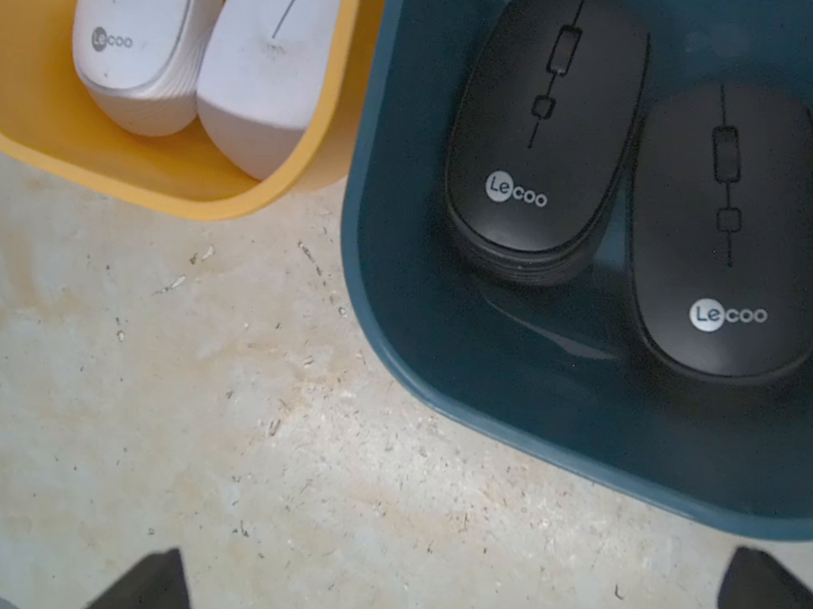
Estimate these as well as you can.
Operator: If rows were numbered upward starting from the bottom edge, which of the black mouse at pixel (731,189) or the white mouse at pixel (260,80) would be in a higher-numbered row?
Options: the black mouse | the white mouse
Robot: the white mouse
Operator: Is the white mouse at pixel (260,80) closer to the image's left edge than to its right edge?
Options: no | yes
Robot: yes
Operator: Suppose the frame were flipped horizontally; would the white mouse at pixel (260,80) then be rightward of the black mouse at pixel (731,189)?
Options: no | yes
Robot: yes
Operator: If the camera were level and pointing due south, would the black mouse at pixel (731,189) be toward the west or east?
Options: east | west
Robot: west
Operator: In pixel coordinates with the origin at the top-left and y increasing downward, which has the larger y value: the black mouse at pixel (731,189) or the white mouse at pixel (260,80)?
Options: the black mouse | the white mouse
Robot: the black mouse
